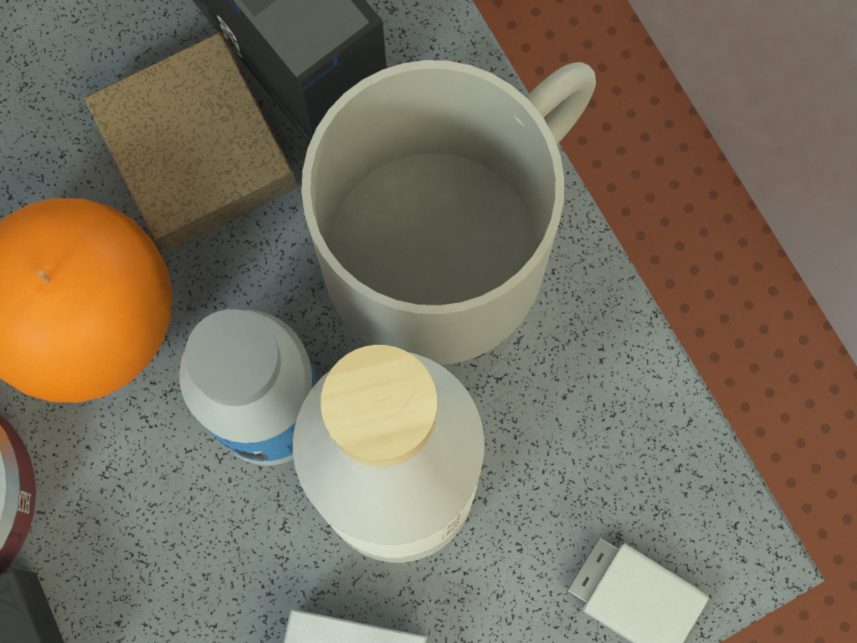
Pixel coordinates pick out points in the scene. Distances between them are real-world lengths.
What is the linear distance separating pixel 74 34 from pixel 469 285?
196 millimetres

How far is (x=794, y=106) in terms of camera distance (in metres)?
1.192

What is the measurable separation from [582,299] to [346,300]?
0.113 m

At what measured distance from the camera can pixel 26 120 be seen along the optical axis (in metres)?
0.684

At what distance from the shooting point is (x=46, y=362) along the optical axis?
60.3 centimetres

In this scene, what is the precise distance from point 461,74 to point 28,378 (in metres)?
0.193

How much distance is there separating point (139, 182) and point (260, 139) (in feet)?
0.166

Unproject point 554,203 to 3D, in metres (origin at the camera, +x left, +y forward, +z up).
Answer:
(-0.043, 0.568, 0.040)

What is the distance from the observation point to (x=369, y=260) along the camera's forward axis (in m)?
0.668

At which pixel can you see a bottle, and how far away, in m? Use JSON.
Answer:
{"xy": [247, 383], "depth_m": 0.536}

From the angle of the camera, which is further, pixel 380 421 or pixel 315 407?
pixel 315 407

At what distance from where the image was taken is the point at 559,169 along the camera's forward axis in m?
0.570

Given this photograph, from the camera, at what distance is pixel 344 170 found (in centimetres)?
63.9

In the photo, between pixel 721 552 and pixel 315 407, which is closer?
pixel 315 407

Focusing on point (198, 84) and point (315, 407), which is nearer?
point (315, 407)

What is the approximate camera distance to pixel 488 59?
0.688 metres

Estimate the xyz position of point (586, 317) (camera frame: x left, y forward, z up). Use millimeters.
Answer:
(-63, 668, 2)

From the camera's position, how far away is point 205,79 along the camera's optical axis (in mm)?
661
